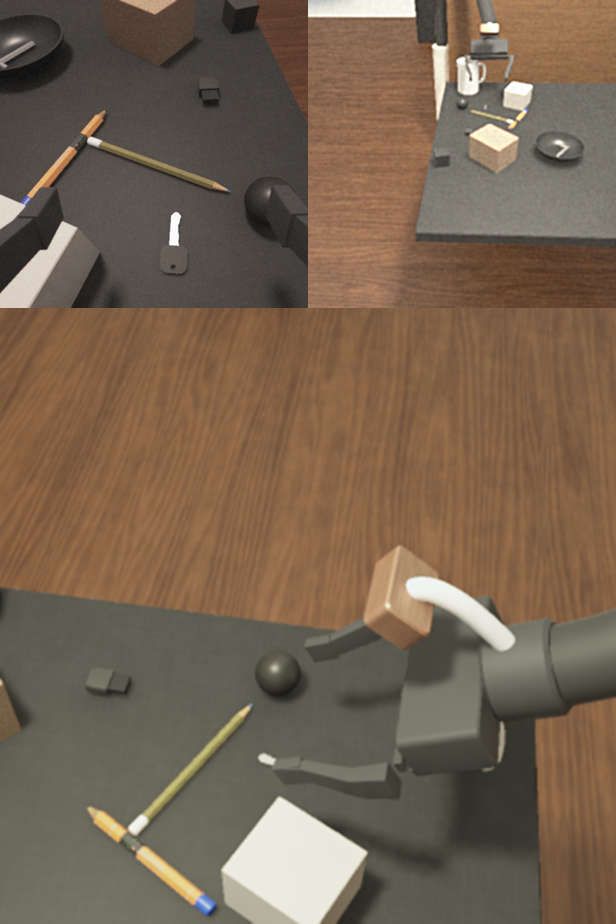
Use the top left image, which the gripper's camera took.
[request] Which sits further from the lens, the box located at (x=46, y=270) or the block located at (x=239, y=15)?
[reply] the block
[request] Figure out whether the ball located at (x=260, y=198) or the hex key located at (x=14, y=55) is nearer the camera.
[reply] the ball
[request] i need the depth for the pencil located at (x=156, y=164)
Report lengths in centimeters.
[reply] 24.6 cm
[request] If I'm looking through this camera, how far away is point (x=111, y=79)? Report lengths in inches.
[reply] 13.1 in
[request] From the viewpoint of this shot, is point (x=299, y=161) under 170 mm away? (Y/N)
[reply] N
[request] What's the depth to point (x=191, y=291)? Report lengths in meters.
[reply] 0.191 m
